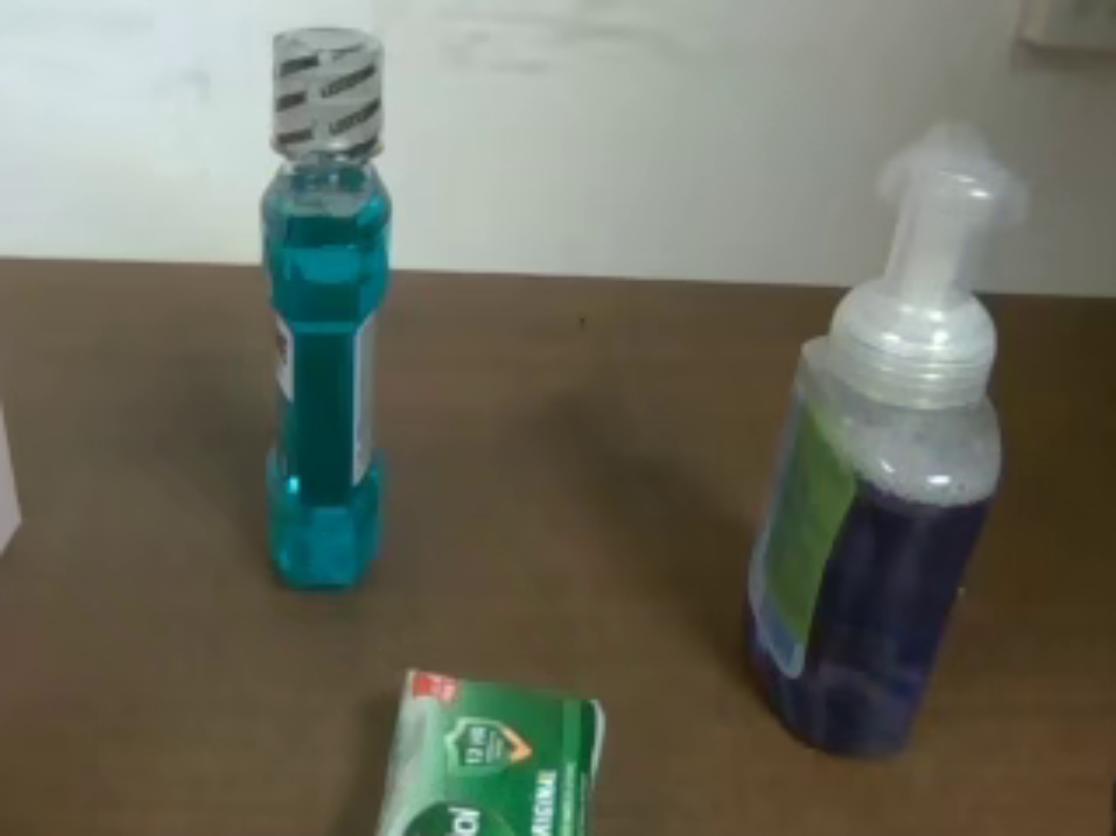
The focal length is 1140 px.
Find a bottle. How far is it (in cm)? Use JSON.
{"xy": [890, 452], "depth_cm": 29.5}
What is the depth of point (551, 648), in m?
0.369
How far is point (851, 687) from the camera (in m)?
0.323
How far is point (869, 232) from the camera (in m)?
0.636
